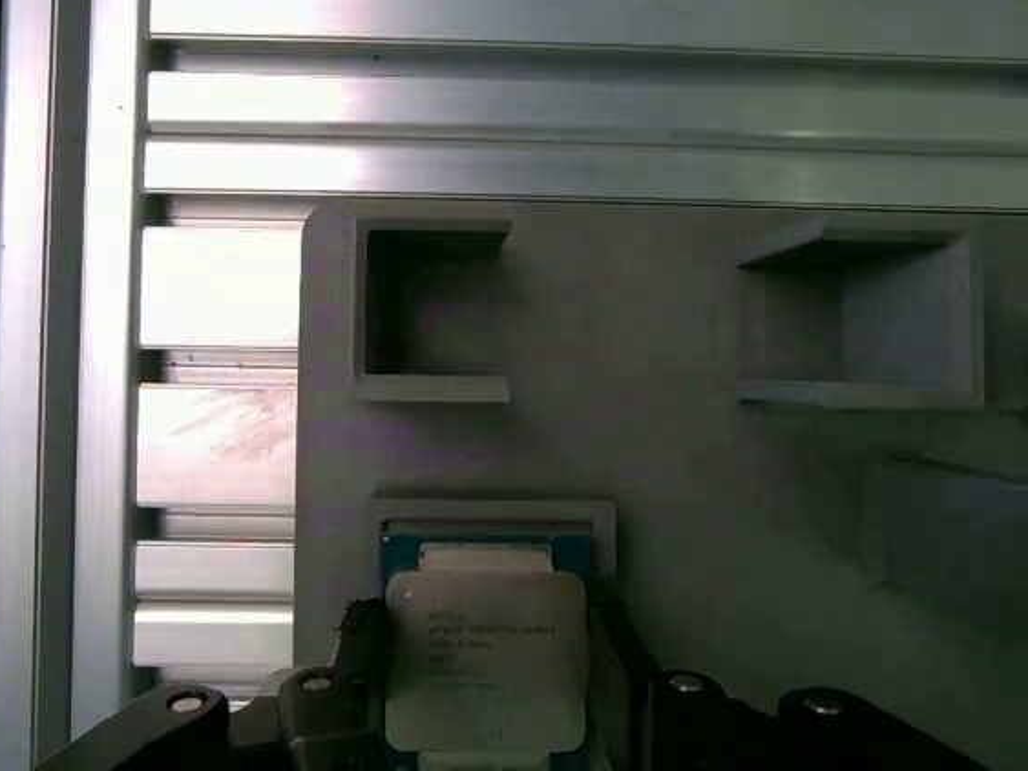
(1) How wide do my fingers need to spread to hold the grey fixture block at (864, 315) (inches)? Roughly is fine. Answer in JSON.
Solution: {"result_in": 2}
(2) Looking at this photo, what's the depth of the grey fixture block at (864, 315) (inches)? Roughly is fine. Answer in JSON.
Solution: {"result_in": 7}
